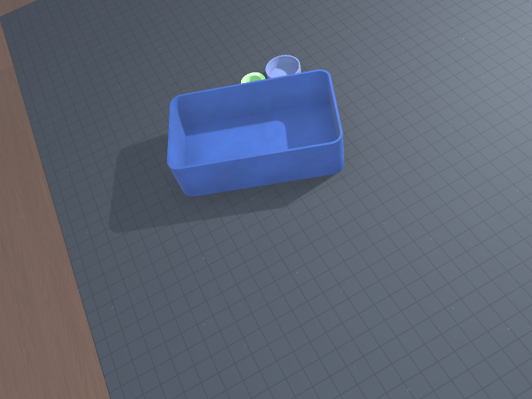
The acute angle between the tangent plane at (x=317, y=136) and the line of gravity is 90°.
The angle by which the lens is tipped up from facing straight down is 34°.
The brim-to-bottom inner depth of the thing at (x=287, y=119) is 8 centimetres.
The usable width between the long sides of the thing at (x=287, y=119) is 16 centimetres.
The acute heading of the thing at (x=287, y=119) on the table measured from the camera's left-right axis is 4°.
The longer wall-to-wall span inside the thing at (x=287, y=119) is 28 centimetres.
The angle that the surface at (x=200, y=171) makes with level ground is 90°.
